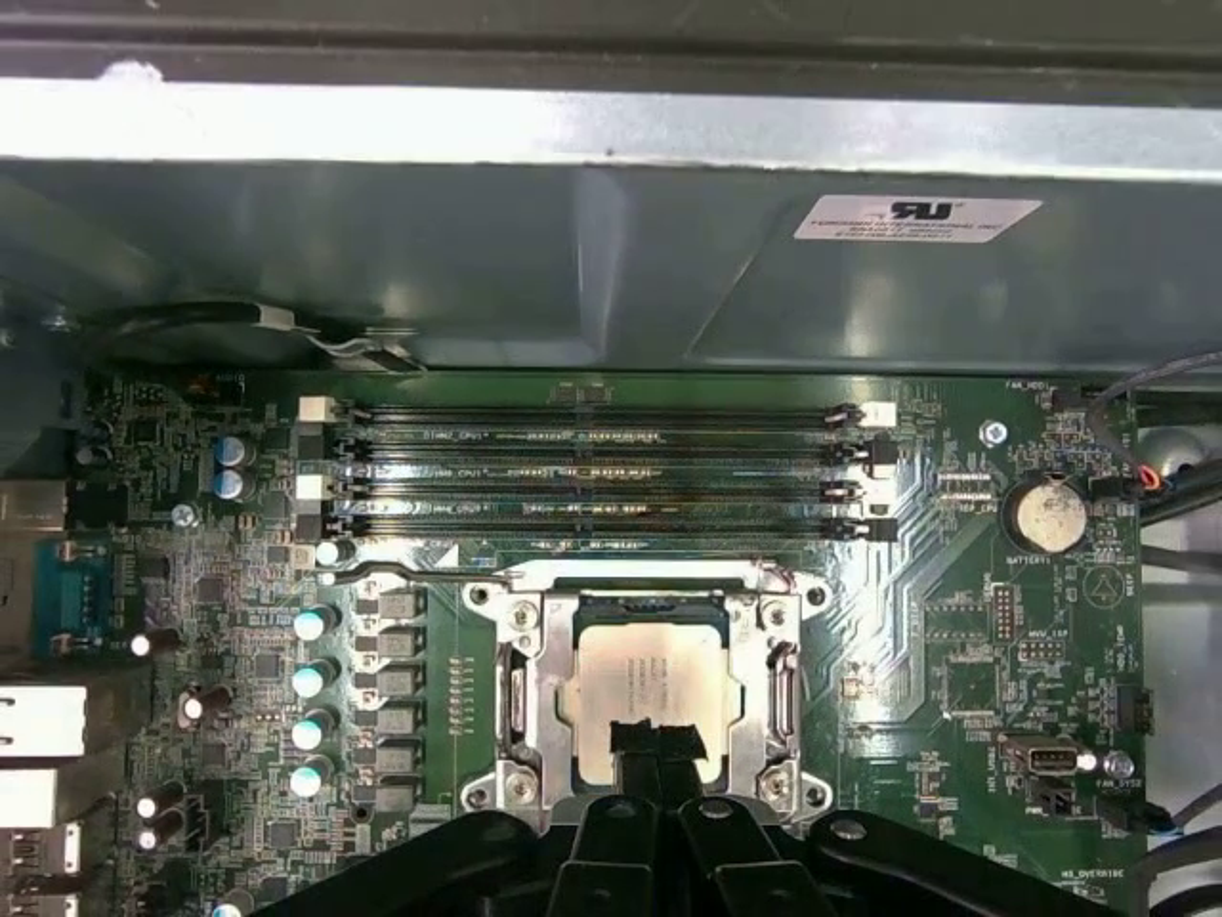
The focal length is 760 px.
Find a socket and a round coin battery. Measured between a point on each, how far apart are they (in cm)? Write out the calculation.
Socket: at (510, 694), depth ≈ 20.8 cm
Round coin battery: at (1045, 512), depth ≈ 21.3 cm
Gap across the image ≈ 15.9 cm
Depth gap = 21.3 - 20.8 = 0.5 cm
Straight-line distance = √(gap across the image² + depth gap²) = √(15.9² + 0.5²) = 15.9 cm
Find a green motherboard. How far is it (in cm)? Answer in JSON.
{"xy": [955, 669], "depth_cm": 21.7}
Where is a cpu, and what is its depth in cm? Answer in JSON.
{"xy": [640, 673], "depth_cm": 20.6}
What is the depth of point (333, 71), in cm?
6.6
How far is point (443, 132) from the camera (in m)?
0.066
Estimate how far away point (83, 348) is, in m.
0.157
